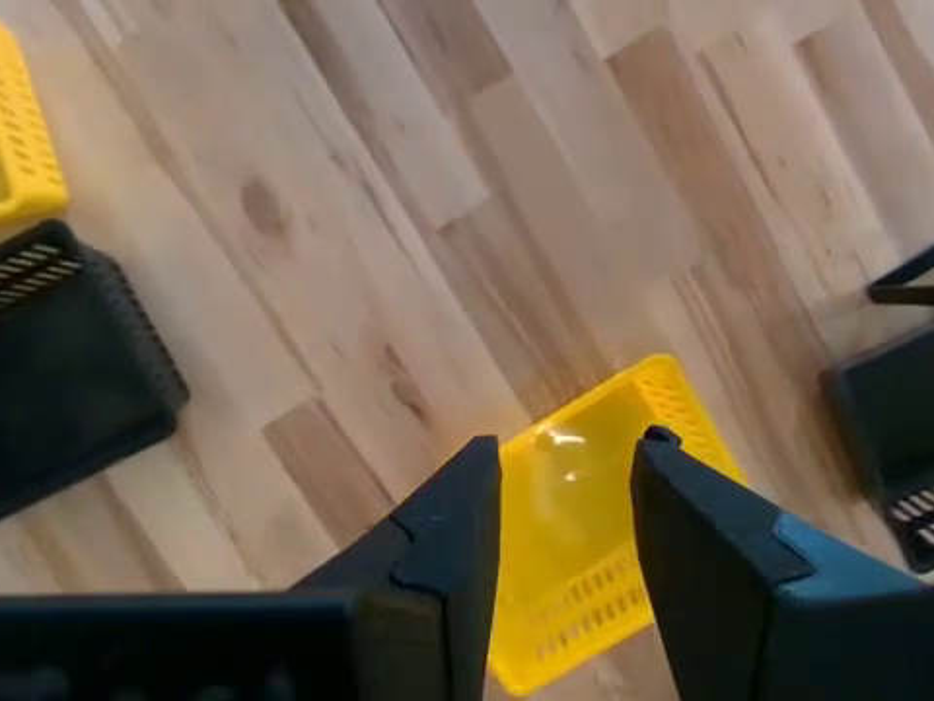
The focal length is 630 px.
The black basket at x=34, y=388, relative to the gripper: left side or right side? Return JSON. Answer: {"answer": "left"}
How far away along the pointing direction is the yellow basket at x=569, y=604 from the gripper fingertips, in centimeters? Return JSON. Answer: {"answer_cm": 18.9}
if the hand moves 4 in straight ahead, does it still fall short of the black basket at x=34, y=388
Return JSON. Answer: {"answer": true}
